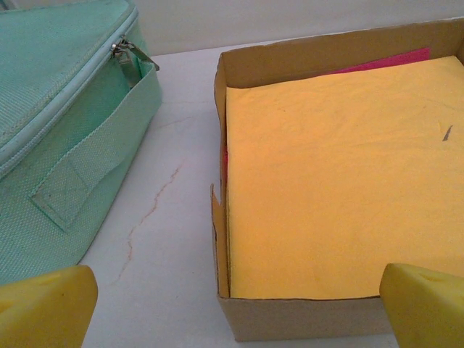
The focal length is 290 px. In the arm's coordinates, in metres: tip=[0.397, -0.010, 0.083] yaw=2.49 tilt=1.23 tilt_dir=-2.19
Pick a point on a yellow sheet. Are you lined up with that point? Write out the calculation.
Yellow sheet: at (346, 177)
Going straight down, the gripper lands at: (242, 301)
Gap right in the picture: about 0.066 m
Gap up in the picture: about 0.083 m
Picture right, in the arm's axes = (cos(yaw), sin(yaw)) = (cos(2.49), sin(2.49)) = (-0.795, 0.606)
Picture up, in the arm's axes = (-sin(yaw), cos(yaw)) = (-0.606, -0.795)
Move = gap right * picture right + gap up * picture up = 0.066 * (-0.795, 0.606) + 0.083 * (-0.606, -0.795) = (-0.103, -0.026) m
Goal = tip + move = (0.397, -0.010) + (-0.103, -0.026) = (0.294, -0.036) m
Distance to move = sqrt((-0.103)^2 + (-0.026)^2) = 0.106 m
Lined up (within 0.02 m)? 0.106 >= 0.02, so no
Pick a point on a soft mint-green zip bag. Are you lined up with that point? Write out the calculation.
Soft mint-green zip bag: at (81, 90)
Going straight down, the gripper lands at: (242, 301)
Gap right in the picture: about -0.094 m
Gap up in the picture: about 0.118 m
Picture right, in the arm's axes = (cos(yaw), sin(yaw)) = (cos(2.49), sin(2.49)) = (-0.795, 0.606)
Picture up, in the arm's axes = (-sin(yaw), cos(yaw)) = (-0.606, -0.795)
Move = gap right * picture right + gap up * picture up = -0.094 * (-0.795, 0.606) + 0.118 * (-0.606, -0.795) = (0.003, -0.151) m
Goal = tip + move = (0.397, -0.010) + (0.003, -0.151) = (0.400, -0.161) m
Distance to move = sqrt(0.003^2 + (-0.151)^2) = 0.151 m
Lined up (within 0.02 m)? 0.151 >= 0.02, so no
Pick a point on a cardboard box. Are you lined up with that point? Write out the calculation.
Cardboard box: at (303, 58)
Going straight down, the gripper lands at: (242, 301)
Gap right in the picture: about 0.058 m
Gap up in the picture: about 0.203 m
Picture right, in the arm's axes = (cos(yaw), sin(yaw)) = (cos(2.49), sin(2.49)) = (-0.795, 0.606)
Picture up, in the arm's axes = (-sin(yaw), cos(yaw)) = (-0.606, -0.795)
Move = gap right * picture right + gap up * picture up = 0.058 * (-0.795, 0.606) + 0.203 * (-0.606, -0.795) = (-0.169, -0.126) m
Goal = tip + move = (0.397, -0.010) + (-0.169, -0.126) = (0.228, -0.136) m
Distance to move = sqrt((-0.169)^2 + (-0.126)^2) = 0.211 m
Lined up (within 0.02 m)? 0.211 >= 0.02, so no
